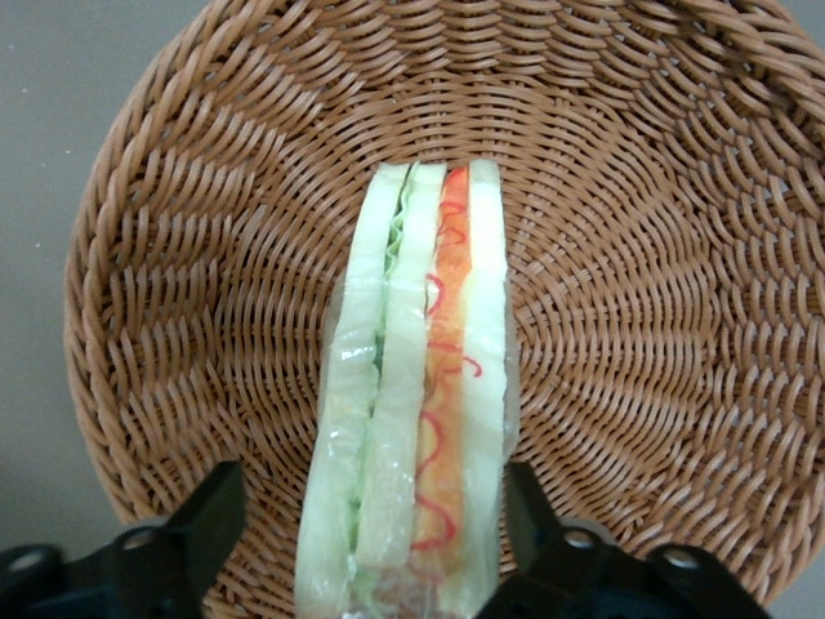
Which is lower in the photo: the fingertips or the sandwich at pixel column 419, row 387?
the fingertips
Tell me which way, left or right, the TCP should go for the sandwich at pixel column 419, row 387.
right
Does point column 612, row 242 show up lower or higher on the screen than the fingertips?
higher
